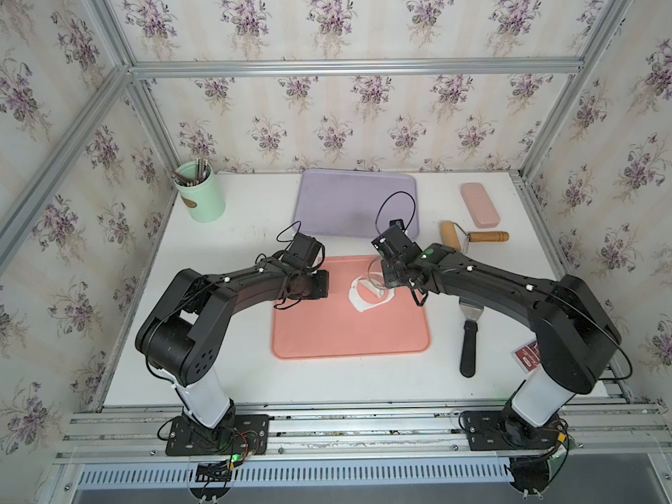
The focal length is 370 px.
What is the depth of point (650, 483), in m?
0.71
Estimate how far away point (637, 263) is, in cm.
84.9
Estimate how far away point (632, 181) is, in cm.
85.9
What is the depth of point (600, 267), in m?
0.95
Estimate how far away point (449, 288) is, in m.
0.60
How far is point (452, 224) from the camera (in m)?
1.07
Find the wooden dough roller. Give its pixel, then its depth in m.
(473, 235), 1.040 m
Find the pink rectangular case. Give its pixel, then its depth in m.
(483, 211), 1.108 m
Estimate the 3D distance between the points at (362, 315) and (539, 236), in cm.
60.2
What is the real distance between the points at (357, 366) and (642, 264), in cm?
69.3
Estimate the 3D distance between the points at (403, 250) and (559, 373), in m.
0.31
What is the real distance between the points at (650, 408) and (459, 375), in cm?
41.1
